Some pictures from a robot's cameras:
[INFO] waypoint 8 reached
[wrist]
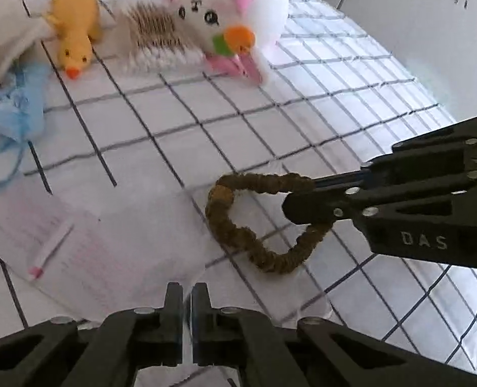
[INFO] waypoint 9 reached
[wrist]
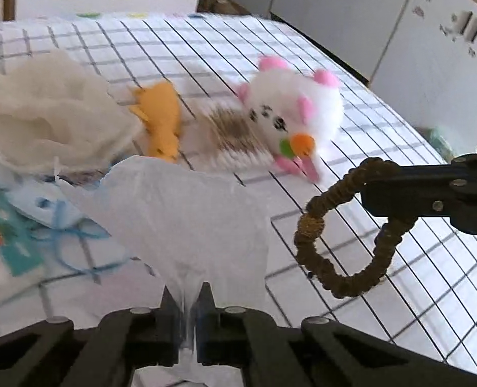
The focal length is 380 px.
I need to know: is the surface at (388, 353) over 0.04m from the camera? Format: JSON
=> {"result": true}
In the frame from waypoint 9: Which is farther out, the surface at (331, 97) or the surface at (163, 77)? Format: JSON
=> {"result": "surface at (163, 77)"}
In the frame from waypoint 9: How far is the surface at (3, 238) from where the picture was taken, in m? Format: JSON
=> {"result_m": 0.212}
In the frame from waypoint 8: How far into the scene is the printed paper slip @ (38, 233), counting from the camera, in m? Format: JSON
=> {"result_m": 0.176}
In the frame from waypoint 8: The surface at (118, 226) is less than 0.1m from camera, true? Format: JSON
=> {"result": false}
